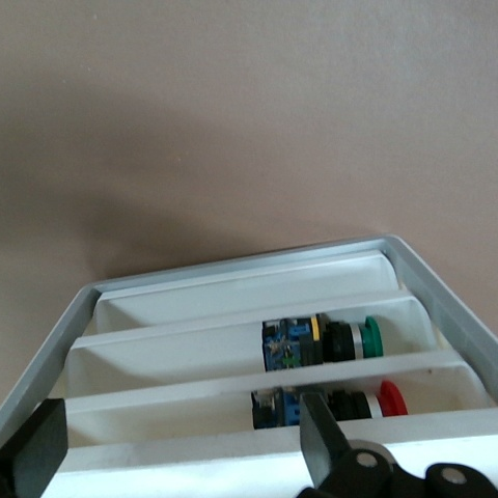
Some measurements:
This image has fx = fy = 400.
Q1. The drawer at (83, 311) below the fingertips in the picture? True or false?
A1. false

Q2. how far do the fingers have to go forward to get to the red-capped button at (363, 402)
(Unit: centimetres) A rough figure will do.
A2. around 4 centimetres

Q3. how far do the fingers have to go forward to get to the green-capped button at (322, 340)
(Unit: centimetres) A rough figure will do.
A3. around 10 centimetres

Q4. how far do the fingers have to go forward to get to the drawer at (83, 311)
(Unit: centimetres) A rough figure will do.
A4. around 18 centimetres

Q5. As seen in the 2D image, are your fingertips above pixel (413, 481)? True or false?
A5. true

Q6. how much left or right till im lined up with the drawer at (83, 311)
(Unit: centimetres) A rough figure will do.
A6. left: 10 centimetres

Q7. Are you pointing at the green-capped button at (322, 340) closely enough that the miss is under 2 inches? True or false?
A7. false

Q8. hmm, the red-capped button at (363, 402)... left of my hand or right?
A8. right

